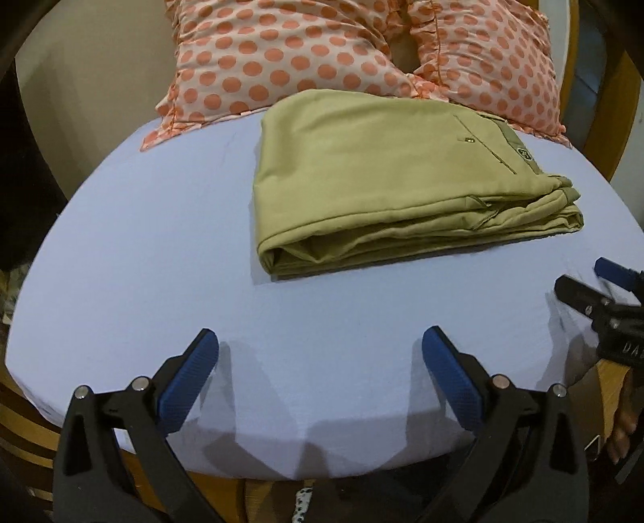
the spot at (273, 365) range from camera = 11.2 cm
depth at the spot at (344, 53) = 28.6 cm
the spot at (409, 289) or the spot at (222, 235) farther away = The spot at (222, 235)
